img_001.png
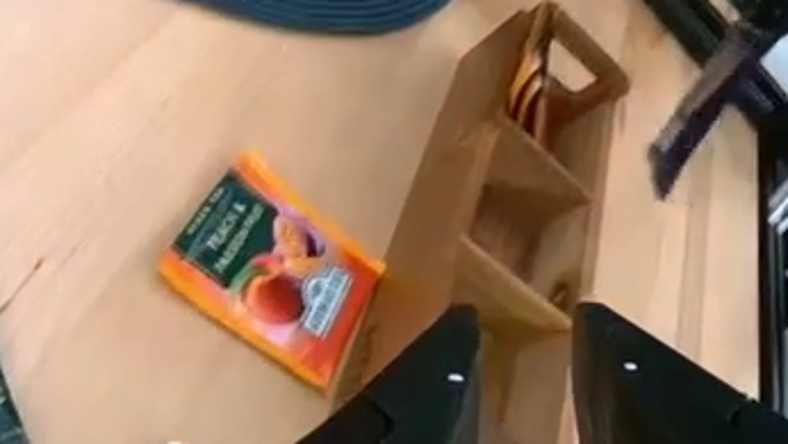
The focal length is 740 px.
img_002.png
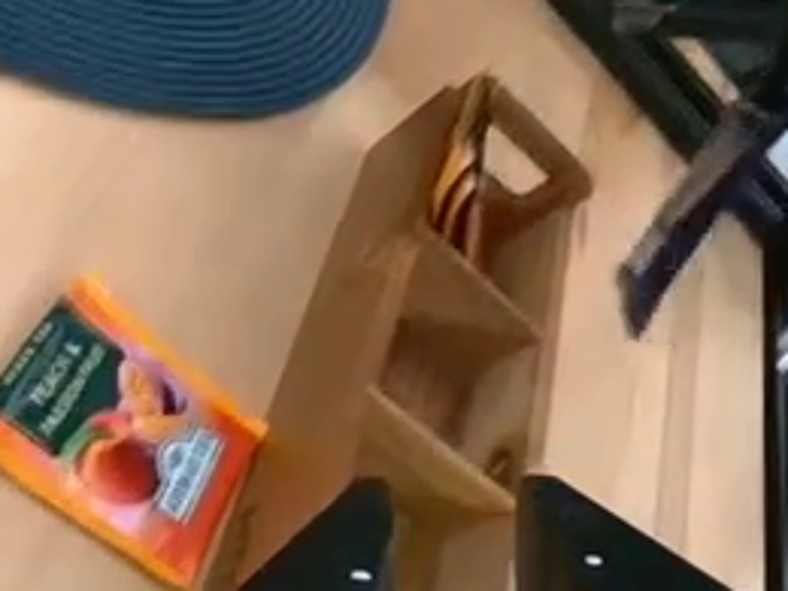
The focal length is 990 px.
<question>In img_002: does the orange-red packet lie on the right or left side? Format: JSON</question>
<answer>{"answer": "left"}</answer>
